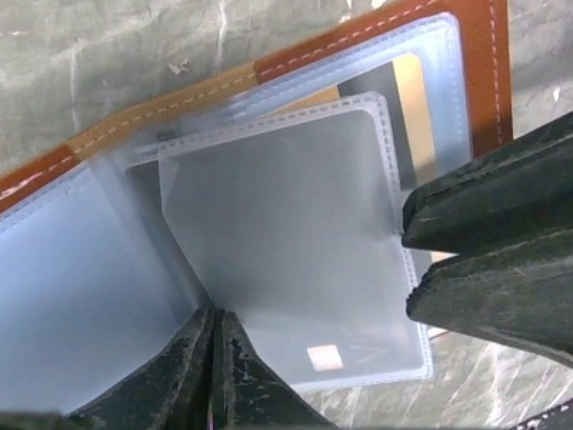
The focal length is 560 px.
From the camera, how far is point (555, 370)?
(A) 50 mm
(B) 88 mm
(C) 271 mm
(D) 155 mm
(C)
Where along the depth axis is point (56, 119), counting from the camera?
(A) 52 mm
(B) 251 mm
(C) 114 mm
(C)
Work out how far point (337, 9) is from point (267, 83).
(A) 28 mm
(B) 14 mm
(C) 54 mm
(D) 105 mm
(A)
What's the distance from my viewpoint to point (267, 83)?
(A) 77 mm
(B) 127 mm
(B)
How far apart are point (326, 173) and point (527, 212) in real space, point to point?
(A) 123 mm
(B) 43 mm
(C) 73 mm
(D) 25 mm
(B)
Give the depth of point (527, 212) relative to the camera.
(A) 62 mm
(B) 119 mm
(B)
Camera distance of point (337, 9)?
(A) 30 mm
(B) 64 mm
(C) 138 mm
(C)
